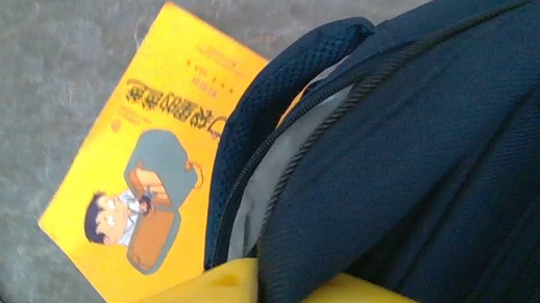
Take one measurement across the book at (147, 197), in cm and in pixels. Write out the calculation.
Actual size ≈ 21.1 cm
Edge pixels: (96, 289), (235, 41)
Size in pixels = √((235 − 96)² + (289 − 41)²) = 284 px
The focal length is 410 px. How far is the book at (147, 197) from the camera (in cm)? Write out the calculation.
Depth = focal length × actual size / size in pixels = 410 × 21.1 / 284 = 30.5 cm
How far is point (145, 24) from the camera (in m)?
0.352
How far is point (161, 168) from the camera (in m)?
0.297
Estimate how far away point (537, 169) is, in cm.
13.2
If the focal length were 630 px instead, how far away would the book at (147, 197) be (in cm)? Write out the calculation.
Depth = focal length × actual size / size in pixels = 630 × 21.1 / 284 = 46.8 cm
